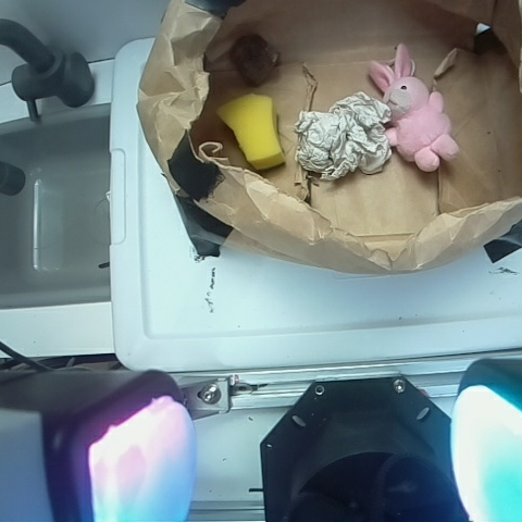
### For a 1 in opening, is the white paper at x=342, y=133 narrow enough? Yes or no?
No

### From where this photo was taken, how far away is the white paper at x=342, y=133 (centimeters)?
~25.0 cm

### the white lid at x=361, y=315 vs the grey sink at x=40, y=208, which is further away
The grey sink

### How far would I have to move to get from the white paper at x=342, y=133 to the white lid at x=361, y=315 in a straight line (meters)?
~0.136 m

